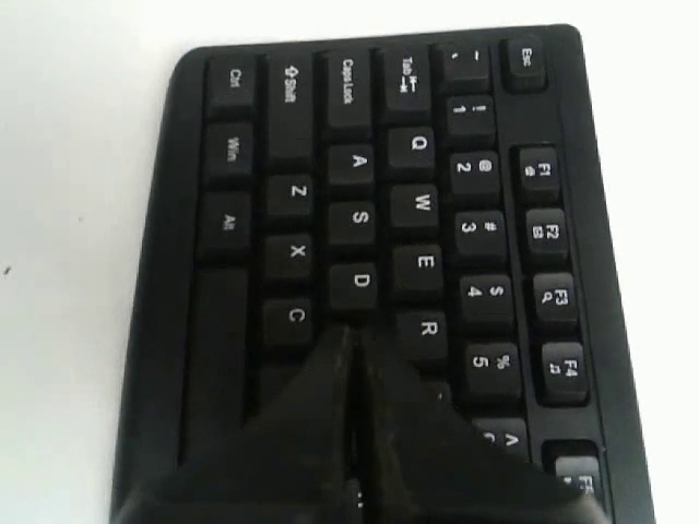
Operator: Tool tip moves 8 cm along its heading. Still short of the keyboard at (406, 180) afterwards? Reply YES or NO.
Robot: NO
Operator: Aligning with the keyboard. Lateral correction? Vertical correction? Report lengths in centimeters.
Robot: right: 1.7 and up: 3.3
